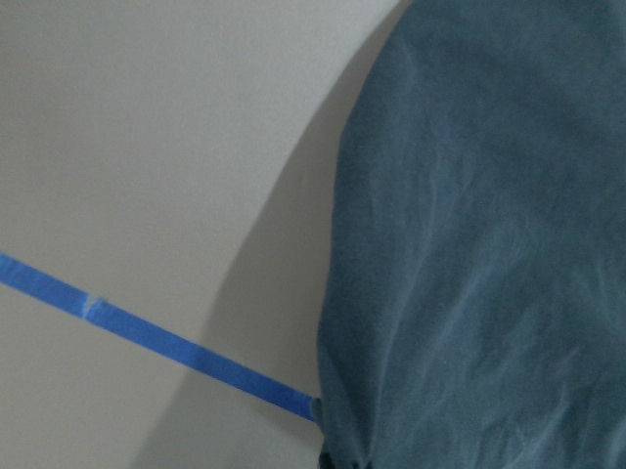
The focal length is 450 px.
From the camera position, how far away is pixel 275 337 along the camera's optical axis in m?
0.205

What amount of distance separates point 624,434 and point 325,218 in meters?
0.213

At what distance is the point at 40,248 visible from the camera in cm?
17.5

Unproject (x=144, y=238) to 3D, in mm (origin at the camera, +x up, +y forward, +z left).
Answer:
(-1, 187, 69)

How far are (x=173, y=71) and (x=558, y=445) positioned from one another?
0.270 meters

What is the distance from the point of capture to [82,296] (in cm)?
18.0

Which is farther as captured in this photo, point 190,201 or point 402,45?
point 402,45

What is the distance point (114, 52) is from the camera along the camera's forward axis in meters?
0.179

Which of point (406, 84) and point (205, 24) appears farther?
point (406, 84)

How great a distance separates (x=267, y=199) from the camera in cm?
20.1

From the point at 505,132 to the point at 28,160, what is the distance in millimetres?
216

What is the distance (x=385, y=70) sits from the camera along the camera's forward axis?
209 millimetres

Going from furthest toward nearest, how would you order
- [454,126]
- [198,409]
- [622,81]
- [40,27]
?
[622,81], [454,126], [198,409], [40,27]

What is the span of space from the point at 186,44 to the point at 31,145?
2.83 inches

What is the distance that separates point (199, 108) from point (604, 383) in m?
0.257

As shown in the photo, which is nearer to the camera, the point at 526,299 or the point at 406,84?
the point at 406,84

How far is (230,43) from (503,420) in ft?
0.740

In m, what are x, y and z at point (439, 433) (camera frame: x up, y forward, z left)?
(-0.096, 0.222, -0.062)

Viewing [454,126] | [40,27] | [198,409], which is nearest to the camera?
[40,27]

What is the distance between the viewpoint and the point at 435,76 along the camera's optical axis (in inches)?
8.61

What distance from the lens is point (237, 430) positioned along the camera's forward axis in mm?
202

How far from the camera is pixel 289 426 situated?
0.687 ft

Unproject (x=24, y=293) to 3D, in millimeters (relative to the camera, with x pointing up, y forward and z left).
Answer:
(-22, 174, 111)
